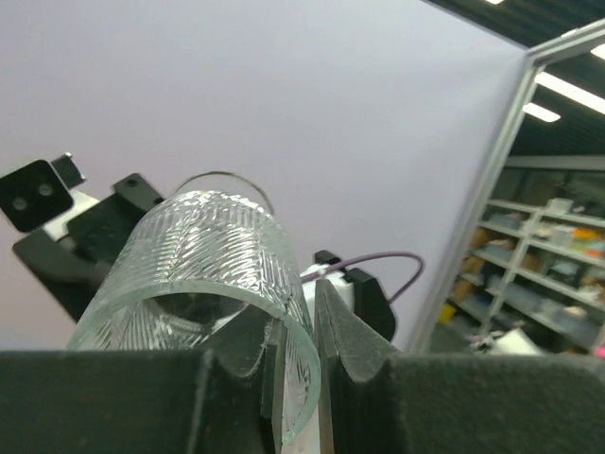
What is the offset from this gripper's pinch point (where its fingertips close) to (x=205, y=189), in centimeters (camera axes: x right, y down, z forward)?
(-18.8, -9.3, 64.6)

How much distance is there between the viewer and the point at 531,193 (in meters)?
5.065

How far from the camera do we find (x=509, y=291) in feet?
15.572

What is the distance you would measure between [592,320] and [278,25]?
420.5 centimetres

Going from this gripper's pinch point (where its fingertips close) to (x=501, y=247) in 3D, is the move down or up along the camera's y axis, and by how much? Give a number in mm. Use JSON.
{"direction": "down", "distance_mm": 238}

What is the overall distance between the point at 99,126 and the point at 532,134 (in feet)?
16.785

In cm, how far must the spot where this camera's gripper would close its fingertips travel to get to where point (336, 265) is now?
34.9

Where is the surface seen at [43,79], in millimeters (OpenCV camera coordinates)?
(-470, -267, 737)

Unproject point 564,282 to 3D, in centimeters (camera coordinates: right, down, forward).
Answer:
(266.5, 56.1, 409.9)

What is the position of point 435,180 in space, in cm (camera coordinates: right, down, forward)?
(27.7, -9.8, 85.3)

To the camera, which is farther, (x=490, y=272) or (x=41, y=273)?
(x=490, y=272)

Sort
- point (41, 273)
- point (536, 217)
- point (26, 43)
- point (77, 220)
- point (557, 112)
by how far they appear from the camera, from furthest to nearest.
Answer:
point (536, 217) > point (557, 112) > point (26, 43) > point (77, 220) > point (41, 273)

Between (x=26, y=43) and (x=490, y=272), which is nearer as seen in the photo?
(x=26, y=43)

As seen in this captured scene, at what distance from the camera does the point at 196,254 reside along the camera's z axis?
0.372 feet

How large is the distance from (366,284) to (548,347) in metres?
4.569

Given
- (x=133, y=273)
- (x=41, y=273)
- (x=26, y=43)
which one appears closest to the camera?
(x=133, y=273)

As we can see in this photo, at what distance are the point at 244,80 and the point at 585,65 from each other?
340.0cm

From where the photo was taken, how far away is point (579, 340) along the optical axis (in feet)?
12.215

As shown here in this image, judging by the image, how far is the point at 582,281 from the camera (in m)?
3.943

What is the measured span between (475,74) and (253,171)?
1.604ft

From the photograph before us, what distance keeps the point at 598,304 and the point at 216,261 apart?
4.521m

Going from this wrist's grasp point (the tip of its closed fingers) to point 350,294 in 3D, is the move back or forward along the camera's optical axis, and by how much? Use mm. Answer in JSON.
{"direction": "forward", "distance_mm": 313}

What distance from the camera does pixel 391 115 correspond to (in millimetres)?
818

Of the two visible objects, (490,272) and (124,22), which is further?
(490,272)

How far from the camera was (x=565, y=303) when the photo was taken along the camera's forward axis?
404.5 cm

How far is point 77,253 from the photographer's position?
261mm

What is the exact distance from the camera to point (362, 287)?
1.493 feet
